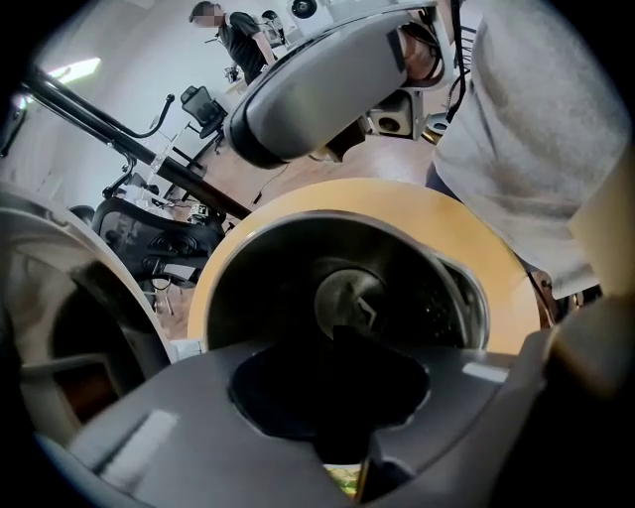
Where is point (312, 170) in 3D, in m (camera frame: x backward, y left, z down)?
(-1.314, 0.075, -0.778)

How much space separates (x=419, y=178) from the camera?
1006mm

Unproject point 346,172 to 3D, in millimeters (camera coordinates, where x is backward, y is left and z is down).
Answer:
(-1204, -233, -698)

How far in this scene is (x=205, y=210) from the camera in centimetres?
79.0

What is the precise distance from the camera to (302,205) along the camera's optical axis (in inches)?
12.86

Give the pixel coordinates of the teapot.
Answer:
(289, 267)

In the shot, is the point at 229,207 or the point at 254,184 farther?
the point at 254,184

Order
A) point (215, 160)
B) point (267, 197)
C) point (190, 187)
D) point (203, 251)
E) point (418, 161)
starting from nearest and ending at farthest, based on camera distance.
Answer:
1. point (190, 187)
2. point (203, 251)
3. point (418, 161)
4. point (267, 197)
5. point (215, 160)

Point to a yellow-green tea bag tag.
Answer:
(343, 483)

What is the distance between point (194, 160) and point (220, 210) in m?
3.25

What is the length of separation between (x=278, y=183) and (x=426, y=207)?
144.7 centimetres

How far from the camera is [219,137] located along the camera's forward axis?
206.5cm

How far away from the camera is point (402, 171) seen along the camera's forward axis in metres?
1.06

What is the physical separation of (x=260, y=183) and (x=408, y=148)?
1.52 meters

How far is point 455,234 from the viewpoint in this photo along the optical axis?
0.22 m

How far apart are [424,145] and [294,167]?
127.3 centimetres

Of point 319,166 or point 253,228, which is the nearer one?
point 253,228

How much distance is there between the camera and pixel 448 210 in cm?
23.4

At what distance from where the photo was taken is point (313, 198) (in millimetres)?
322
